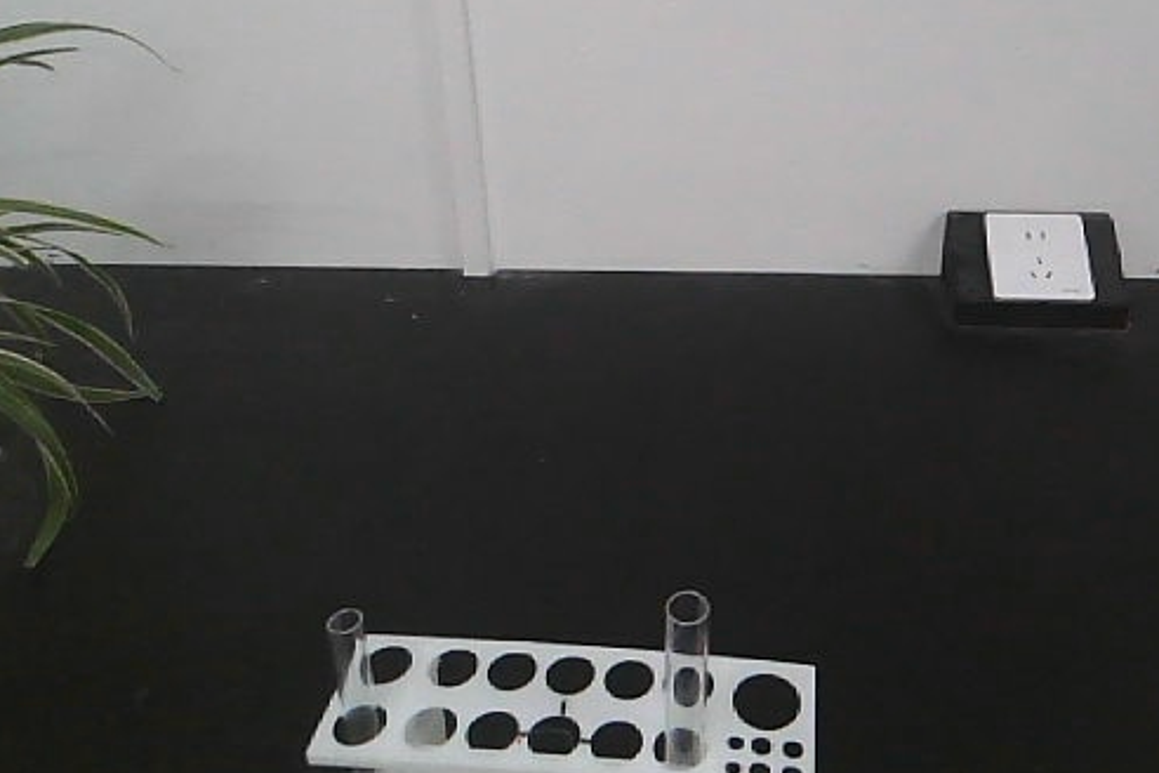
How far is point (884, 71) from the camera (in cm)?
100.1
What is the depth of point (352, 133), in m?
1.043
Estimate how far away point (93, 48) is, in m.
1.018
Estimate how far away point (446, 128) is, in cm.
102.7
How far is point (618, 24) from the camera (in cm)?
99.6
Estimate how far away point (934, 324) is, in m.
1.008
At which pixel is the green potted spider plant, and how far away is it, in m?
(34, 326), 0.887 m
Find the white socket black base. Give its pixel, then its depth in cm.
(999, 269), 99.7 cm
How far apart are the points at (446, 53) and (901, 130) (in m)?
0.399
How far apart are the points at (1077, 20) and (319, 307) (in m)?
0.710
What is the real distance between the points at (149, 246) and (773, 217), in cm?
59.4
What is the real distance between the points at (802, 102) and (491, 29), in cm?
27.6
